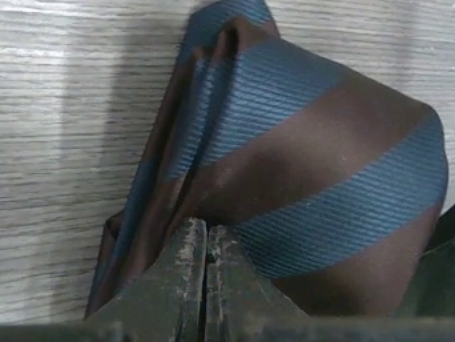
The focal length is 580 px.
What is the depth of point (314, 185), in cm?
14.0
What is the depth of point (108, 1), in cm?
15.7
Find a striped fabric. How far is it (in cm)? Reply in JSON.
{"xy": [293, 155], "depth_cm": 13.8}
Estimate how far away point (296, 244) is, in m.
0.14
